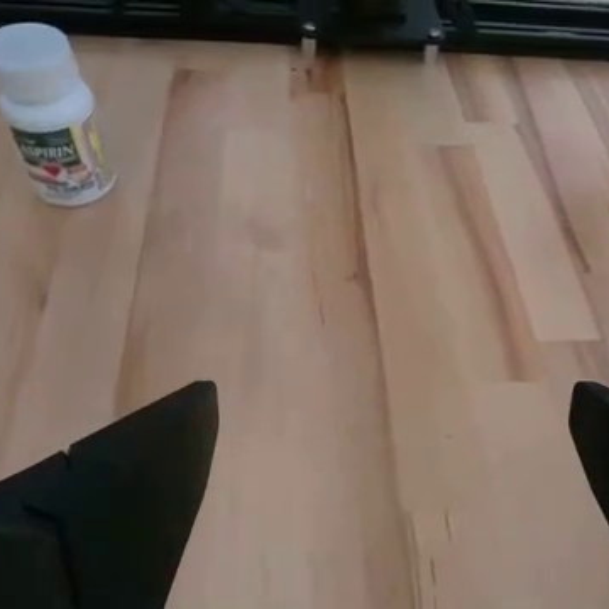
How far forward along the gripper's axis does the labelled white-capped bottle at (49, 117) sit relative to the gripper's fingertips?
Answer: Close to 216 millimeters.
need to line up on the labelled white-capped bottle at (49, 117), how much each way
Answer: Roughly 174 millimeters to the left and 49 millimeters up.
